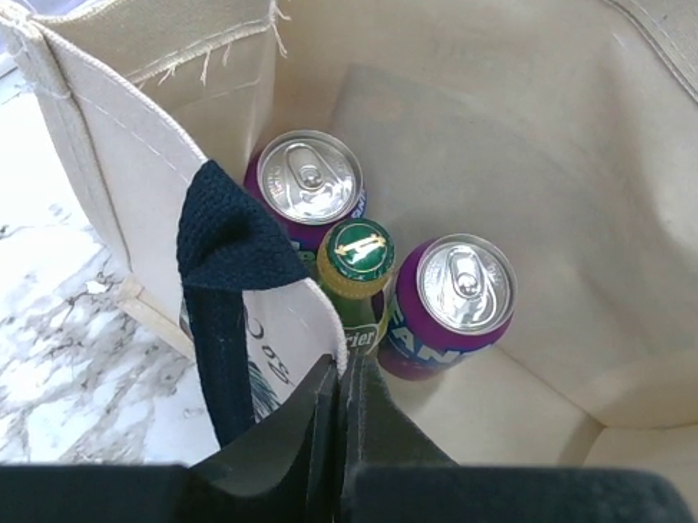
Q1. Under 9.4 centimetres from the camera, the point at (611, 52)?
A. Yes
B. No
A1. B

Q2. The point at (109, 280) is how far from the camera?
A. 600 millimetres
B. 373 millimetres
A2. B

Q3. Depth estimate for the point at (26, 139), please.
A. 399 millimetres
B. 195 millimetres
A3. A

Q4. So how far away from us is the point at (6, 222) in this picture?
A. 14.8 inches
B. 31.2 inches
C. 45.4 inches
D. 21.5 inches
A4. A

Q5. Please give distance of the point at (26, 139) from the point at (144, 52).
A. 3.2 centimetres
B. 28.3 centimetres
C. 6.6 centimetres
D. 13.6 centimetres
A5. B

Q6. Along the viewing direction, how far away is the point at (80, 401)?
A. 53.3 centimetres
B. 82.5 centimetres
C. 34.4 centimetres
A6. C

